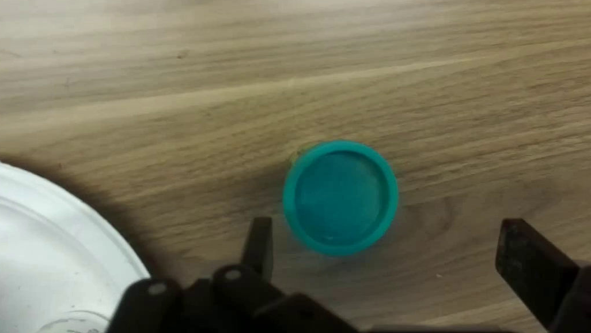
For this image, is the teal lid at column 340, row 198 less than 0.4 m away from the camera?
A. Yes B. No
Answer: A
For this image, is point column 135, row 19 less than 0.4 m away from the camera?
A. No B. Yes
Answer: B
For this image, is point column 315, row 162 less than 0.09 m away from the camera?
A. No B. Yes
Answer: A
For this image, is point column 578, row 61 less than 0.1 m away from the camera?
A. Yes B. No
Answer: B
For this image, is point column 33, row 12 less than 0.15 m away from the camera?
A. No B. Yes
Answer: A
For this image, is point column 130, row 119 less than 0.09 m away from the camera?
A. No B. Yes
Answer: A
